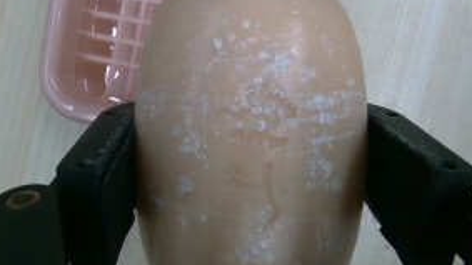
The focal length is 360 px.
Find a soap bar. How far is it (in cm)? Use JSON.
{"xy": [251, 119], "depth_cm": 7.2}
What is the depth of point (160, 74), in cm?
7.8
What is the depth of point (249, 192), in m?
0.07
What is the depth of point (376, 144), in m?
0.09
